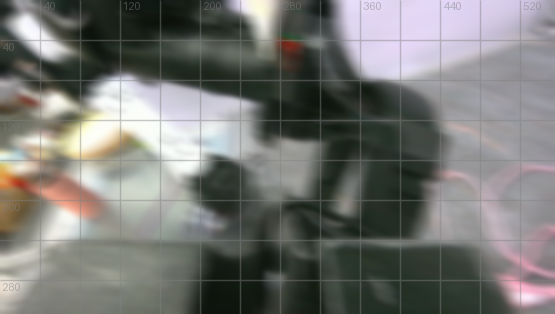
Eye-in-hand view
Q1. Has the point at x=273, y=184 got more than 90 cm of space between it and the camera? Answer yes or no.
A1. No

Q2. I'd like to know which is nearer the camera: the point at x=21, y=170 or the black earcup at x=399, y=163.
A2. The black earcup at x=399, y=163

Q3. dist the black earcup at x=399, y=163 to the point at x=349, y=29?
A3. 59.2 cm

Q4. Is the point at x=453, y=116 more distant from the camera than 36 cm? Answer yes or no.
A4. Yes

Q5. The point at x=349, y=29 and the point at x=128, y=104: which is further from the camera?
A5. The point at x=349, y=29

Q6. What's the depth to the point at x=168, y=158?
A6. 42.6 cm

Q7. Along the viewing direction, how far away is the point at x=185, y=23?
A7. 18.6 cm

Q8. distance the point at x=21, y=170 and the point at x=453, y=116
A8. 302.4 cm

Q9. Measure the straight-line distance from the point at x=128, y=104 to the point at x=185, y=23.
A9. 27.3 cm

